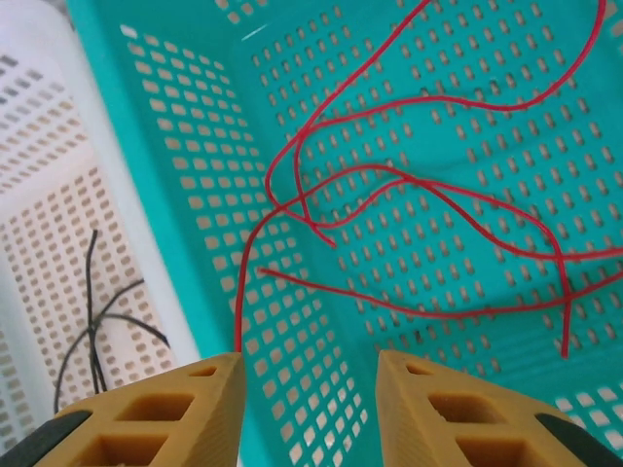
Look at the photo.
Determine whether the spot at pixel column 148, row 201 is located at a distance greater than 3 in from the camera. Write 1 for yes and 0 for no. 1
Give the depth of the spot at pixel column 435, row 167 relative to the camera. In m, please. 0.234 m.
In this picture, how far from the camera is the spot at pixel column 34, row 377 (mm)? It's 320 mm away.
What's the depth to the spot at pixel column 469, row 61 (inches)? It's about 8.9 in away.
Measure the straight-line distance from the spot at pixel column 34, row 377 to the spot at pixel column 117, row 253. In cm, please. Roughly 13.6 cm in a straight line.
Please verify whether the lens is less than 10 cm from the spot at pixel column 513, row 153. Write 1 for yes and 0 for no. 0
